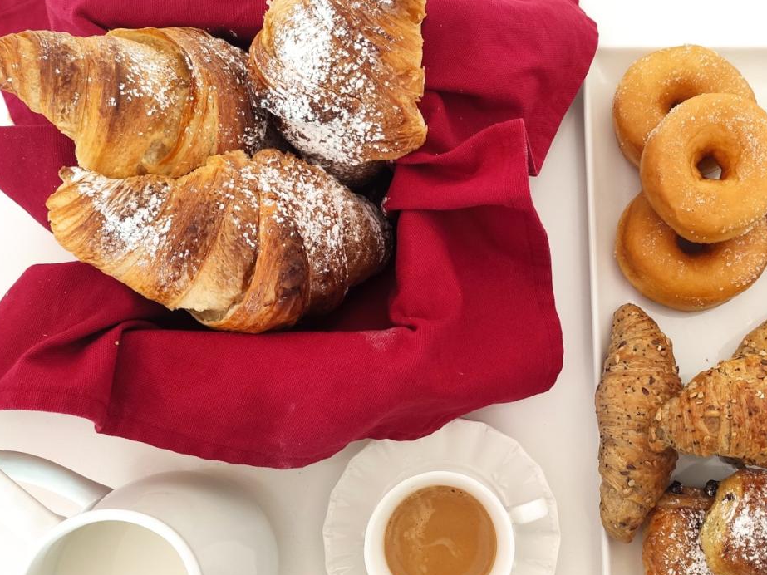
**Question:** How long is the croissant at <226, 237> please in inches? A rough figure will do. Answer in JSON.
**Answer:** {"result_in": 6}

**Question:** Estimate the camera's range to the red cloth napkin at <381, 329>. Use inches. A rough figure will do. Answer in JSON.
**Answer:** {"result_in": 19}

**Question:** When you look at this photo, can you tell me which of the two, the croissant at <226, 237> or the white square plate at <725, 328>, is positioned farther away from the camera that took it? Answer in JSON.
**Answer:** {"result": "white square plate"}

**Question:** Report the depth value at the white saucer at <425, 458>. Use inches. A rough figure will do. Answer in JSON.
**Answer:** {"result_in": 21}

